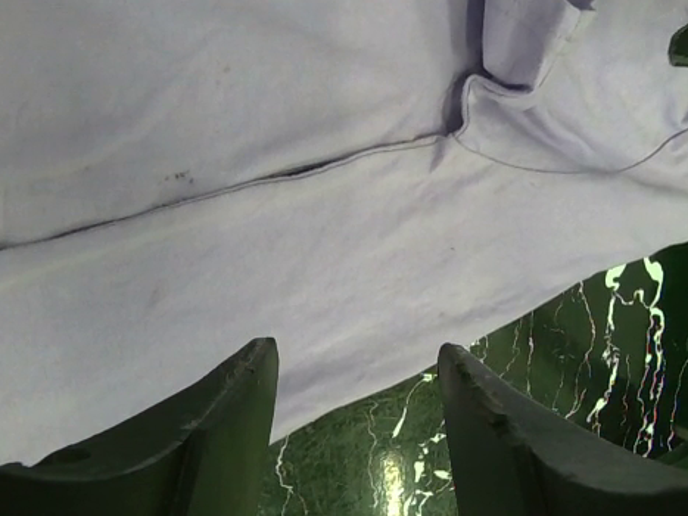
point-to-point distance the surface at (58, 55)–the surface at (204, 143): 2.3 inches.
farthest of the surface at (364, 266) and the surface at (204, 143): The surface at (364, 266).
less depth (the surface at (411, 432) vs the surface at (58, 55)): The surface at (58, 55).
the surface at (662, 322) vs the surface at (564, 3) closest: The surface at (564, 3).
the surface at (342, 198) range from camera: 10.7 inches.
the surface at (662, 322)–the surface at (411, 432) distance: 9.1 inches.
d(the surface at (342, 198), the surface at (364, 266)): 1.4 inches.
